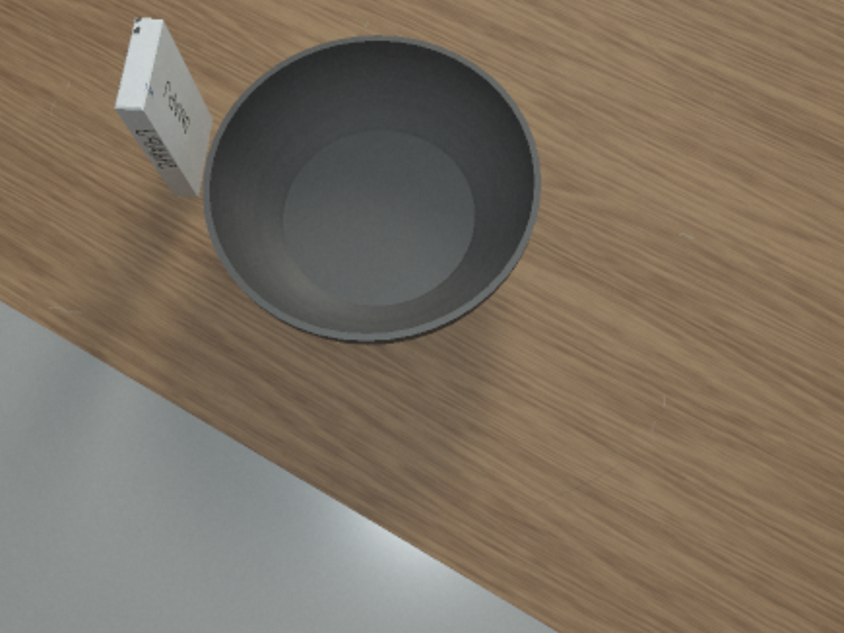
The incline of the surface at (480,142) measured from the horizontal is 46°.
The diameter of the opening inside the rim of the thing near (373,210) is 134 mm.
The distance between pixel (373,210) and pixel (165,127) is 95 mm.
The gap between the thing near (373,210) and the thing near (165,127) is 15 mm.
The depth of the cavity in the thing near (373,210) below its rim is 37 mm.
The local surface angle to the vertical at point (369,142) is 90°.
